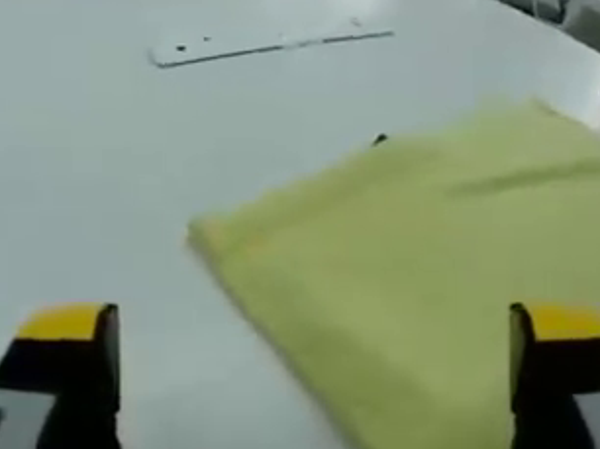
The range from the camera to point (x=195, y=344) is 0.175 m.
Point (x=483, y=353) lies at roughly 0.182 m from the camera.
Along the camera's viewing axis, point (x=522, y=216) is 0.250 m out.
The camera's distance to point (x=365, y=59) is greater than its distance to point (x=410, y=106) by 0.062 m.
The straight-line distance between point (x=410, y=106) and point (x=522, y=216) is 0.144 m.
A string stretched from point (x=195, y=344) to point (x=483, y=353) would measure 0.134 m.
